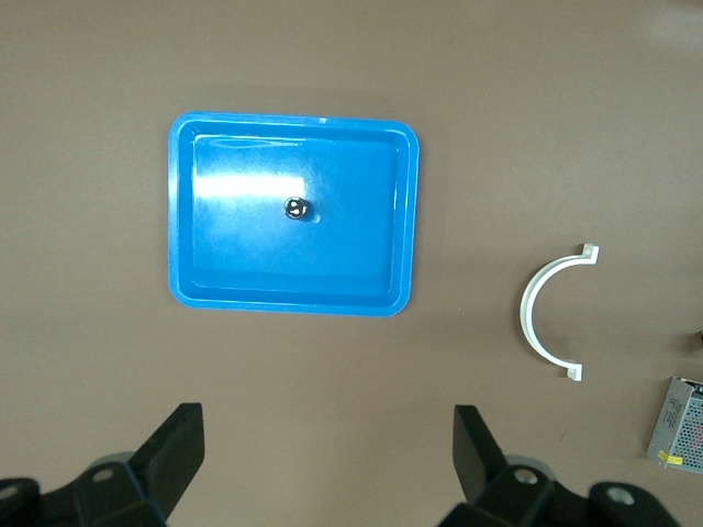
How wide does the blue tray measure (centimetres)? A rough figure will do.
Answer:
34
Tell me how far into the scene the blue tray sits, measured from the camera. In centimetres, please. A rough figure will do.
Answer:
59
